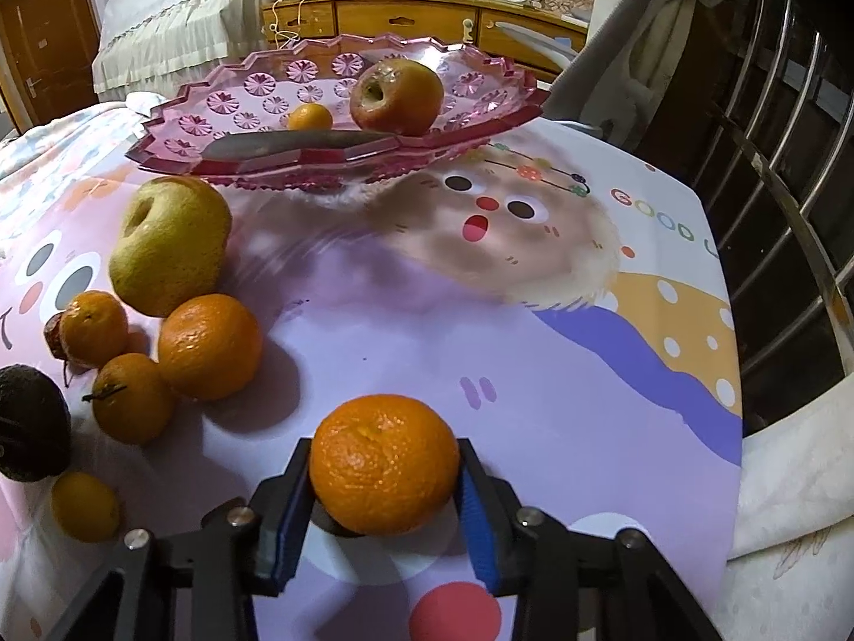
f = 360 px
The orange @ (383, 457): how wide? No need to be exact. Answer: 42 millimeters
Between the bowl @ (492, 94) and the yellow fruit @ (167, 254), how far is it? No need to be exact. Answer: 235 millimeters
